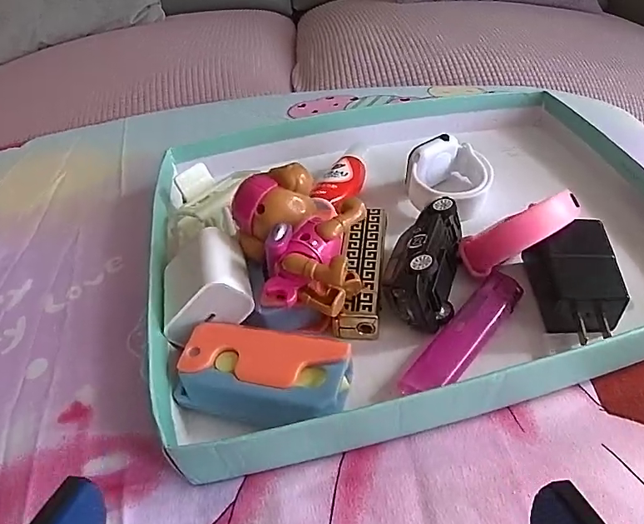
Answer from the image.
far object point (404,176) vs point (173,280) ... point (404,176)
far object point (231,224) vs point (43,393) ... point (231,224)
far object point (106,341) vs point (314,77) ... point (314,77)
